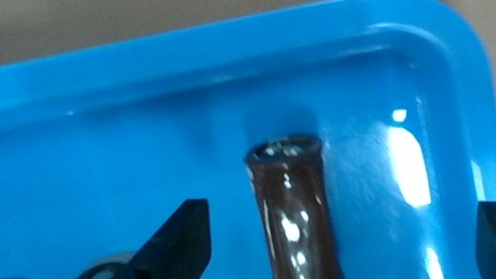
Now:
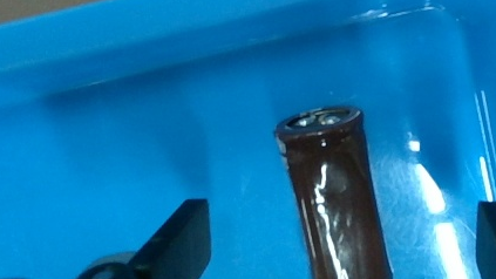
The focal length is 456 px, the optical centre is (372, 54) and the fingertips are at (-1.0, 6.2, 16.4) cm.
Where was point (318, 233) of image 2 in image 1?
[279, 248]
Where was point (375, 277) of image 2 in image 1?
out of view
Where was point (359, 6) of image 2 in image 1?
[324, 51]
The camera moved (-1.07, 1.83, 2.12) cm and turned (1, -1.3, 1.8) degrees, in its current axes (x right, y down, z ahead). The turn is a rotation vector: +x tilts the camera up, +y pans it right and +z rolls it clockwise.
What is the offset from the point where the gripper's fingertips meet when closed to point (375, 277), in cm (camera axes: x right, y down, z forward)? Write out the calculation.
Same point in image 1: out of view, so can't triangulate
Depth by eye ≈ 14.7 cm
Right of the camera = (x - centre x) × depth / focal length = (375 - 372) × 14.7 / 456 = 0.1 cm
Down from the camera = (y - centre y) × depth / focal length = (277 - 54) × 14.7 / 456 = 7.2 cm
Offset = (right, down, depth) - fingertips = (0.1, 7.2, 14.7) - (-1.0, 6.2, 16.4) = (1.1, 1.0, -1.7) cm
Is that point where the fingertips would close? yes
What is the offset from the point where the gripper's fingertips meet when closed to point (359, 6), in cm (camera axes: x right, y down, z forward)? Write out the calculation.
Same point in image 1: (324, 51)
Lens distortion: small
Corrected for the turn = (324, 51) rotated by (-1, 1.3, -1.8) degrees = (334, 60)
Shift in y = 60 - 6 = 54 px
Pixels from centre = 60 - 54 = 6 px
Depth = (focal length × move down - pixels from centre × move ahead) / shift = (456 × 1.83 - 6 × 2.12) / 54 = (834.48 - 12.72) / 54 = 821.76 / 54 = 15.2 cm
Right of the camera = (x - centre x) × depth / focal length = (359 - 372) × 15.2 / 456 = -0.4 cm
Down from the camera = (y - centre y) × depth / focal length = (6 - 54) × 15.2 / 456 = -1.6 cm
Offset = (right, down, depth) - fingertips = (-0.4, -1.6, 15.2) - (-1.0, 6.2, 16.4) = (0.6, -7.8, -1.2) cm
Is that point where the fingertips would close? no
